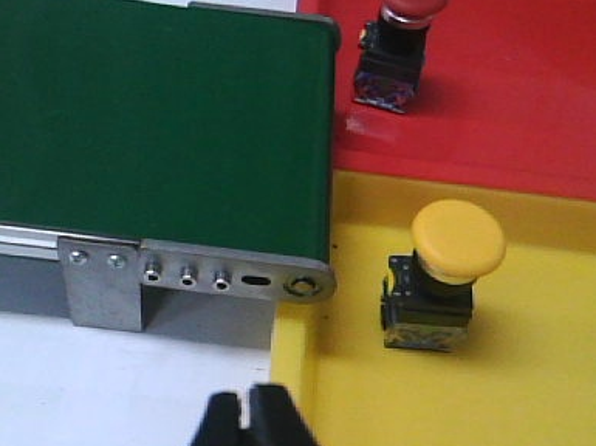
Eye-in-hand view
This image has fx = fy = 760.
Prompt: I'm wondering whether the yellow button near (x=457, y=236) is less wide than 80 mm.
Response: Yes

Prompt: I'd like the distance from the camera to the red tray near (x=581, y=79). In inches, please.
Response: 19.1

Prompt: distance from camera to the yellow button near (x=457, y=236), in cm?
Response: 31.0

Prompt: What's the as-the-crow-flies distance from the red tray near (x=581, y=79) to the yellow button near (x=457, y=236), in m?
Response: 0.239

